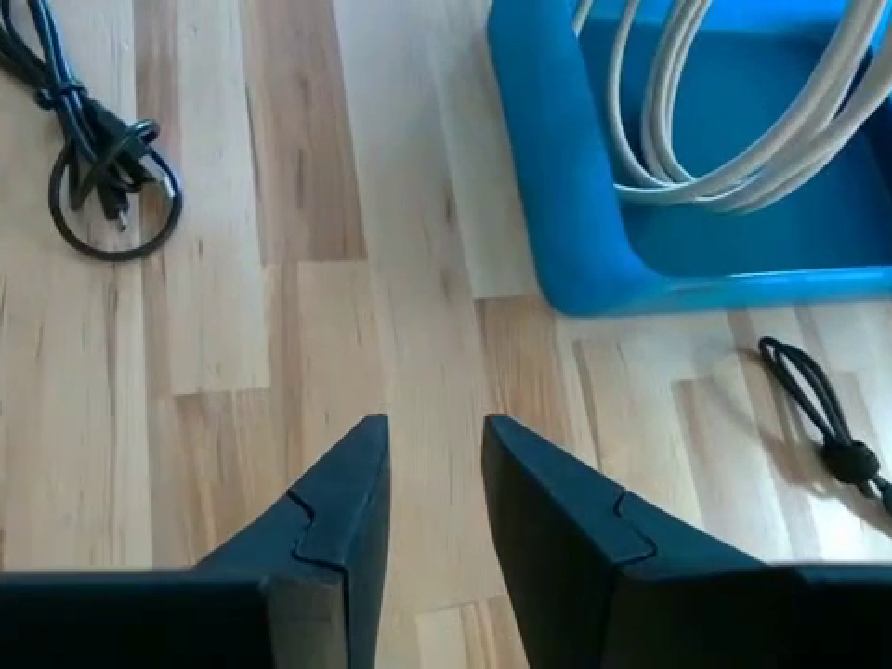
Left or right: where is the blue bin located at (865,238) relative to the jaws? Right
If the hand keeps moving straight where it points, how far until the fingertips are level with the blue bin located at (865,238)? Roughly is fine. 235 mm
